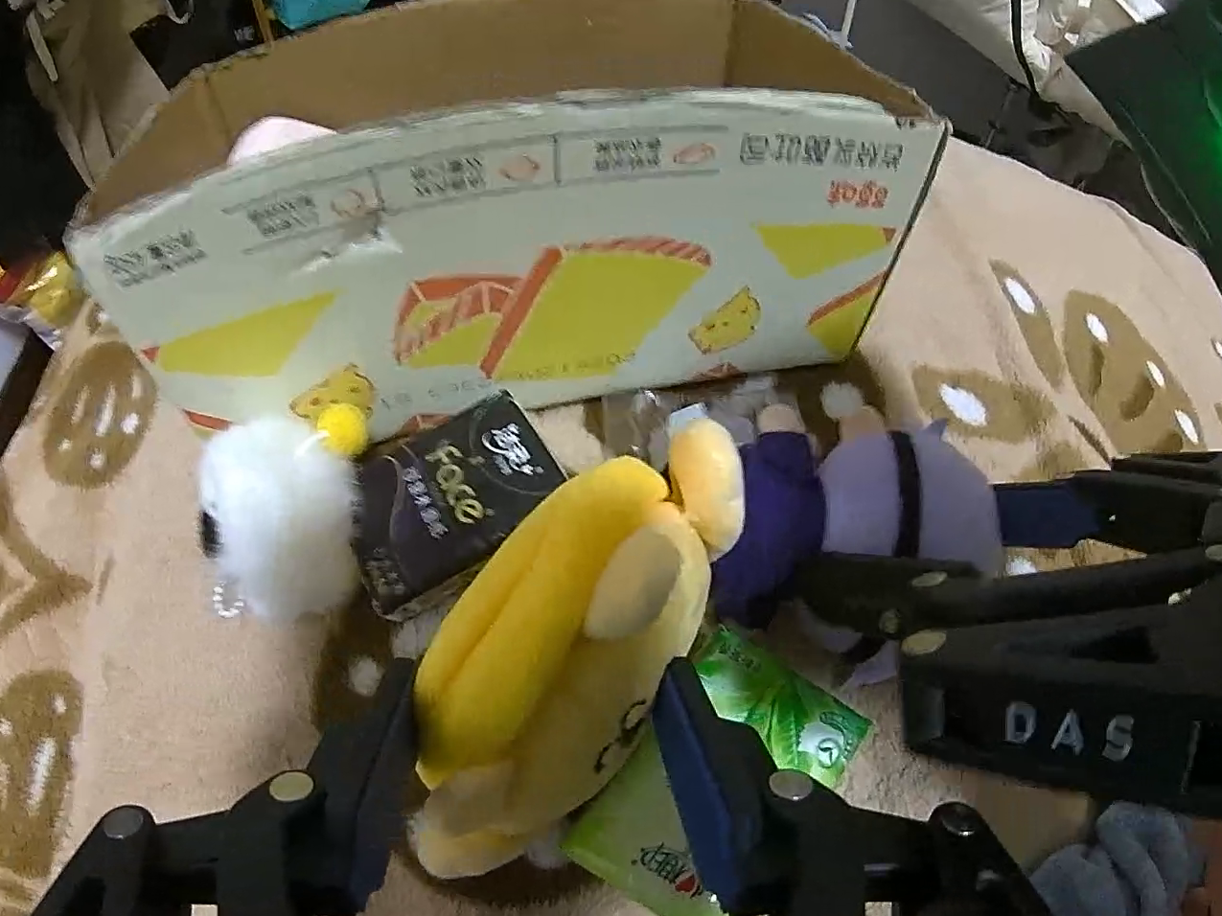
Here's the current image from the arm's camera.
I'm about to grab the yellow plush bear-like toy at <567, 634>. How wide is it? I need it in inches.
About 1.6 in, judging by the image.

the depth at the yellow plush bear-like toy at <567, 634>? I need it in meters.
I'd estimate 0.101 m.

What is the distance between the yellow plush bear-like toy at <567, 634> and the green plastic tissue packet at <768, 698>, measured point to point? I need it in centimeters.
Roughly 7.0 cm in a straight line.

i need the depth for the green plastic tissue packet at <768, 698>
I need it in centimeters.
13.9 cm or so.

